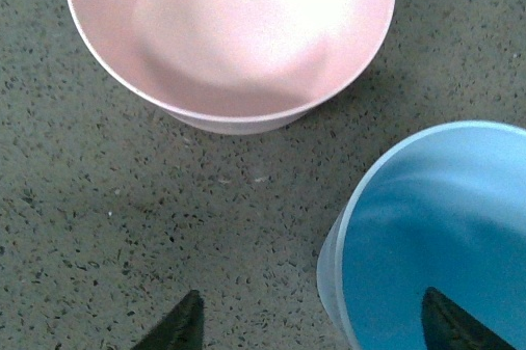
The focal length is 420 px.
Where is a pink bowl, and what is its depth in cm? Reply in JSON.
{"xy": [236, 42], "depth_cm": 19.3}
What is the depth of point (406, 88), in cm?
19.8
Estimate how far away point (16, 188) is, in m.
0.172
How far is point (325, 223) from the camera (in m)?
0.181
